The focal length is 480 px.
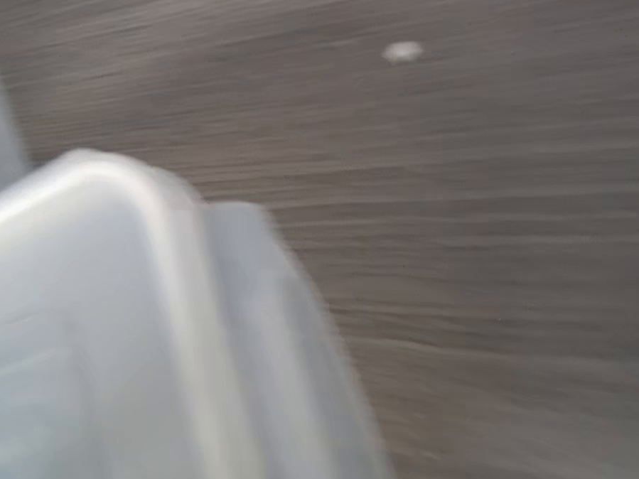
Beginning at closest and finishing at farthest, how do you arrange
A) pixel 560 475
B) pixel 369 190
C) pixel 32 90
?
pixel 560 475 < pixel 369 190 < pixel 32 90

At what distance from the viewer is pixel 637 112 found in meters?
0.155

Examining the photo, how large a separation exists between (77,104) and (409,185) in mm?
156

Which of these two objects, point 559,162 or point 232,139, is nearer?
point 559,162

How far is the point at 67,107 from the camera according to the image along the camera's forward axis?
213mm

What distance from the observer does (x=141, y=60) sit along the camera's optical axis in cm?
20.7

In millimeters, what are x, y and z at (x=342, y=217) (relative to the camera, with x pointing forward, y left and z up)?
(172, -7, 7)

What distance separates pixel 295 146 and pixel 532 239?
0.279 ft

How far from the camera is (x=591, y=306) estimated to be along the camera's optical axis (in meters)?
0.149

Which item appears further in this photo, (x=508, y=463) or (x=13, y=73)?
(x=13, y=73)

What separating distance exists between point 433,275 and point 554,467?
0.060 metres

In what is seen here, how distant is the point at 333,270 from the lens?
169mm

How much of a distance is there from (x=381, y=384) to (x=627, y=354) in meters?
0.069

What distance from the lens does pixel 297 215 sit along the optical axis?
0.176 m

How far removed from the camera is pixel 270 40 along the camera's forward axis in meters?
0.192

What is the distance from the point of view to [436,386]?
155 millimetres

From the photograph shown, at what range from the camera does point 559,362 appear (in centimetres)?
14.8

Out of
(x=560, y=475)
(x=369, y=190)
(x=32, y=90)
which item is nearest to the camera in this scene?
(x=560, y=475)

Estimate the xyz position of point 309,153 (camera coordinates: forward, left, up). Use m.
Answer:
(0.179, 0.005, 0.030)

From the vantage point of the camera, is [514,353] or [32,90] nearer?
[514,353]

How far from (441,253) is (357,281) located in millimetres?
29

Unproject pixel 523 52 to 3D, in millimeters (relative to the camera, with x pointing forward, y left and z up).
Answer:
(167, -65, 57)

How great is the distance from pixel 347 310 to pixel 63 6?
198 millimetres
